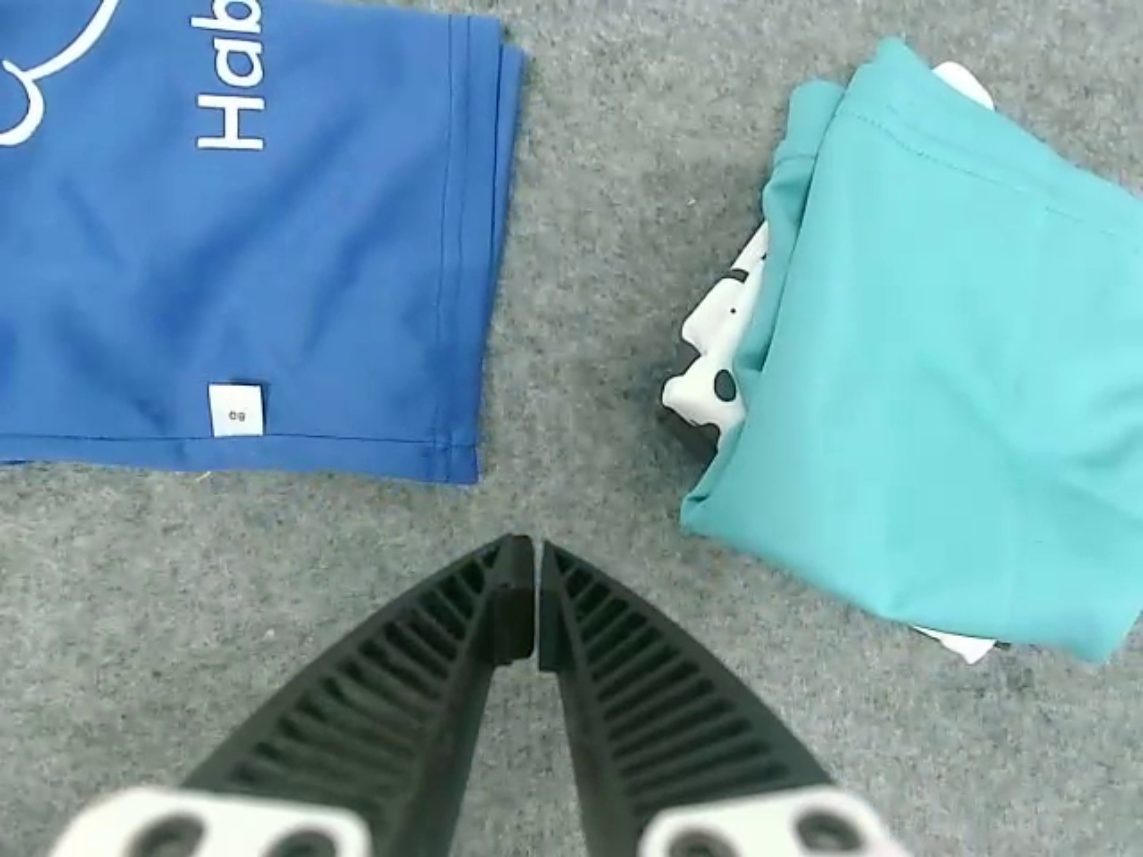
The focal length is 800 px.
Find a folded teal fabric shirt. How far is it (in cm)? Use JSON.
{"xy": [949, 356], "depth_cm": 25.2}
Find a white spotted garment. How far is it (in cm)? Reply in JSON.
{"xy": [722, 349], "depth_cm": 25.4}
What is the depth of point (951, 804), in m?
0.305
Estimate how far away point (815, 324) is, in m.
0.244
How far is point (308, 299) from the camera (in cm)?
24.9
